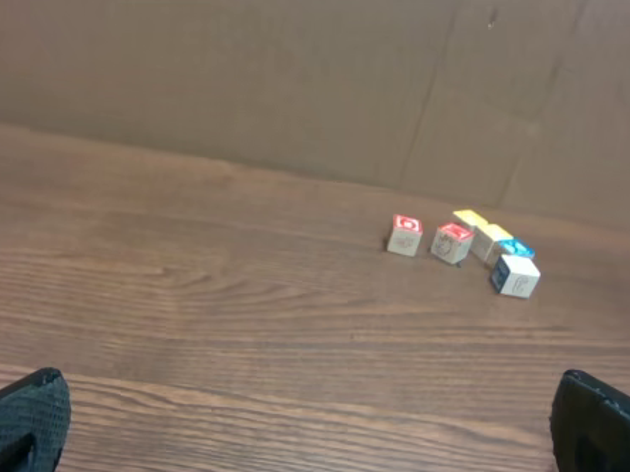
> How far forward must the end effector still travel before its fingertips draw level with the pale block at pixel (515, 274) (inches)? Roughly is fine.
12 in.
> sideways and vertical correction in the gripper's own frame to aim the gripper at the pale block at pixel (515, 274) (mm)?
Right: 203 mm; down: 157 mm.
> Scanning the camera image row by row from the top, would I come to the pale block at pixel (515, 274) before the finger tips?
Yes.
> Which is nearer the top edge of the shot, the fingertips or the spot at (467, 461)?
The fingertips.
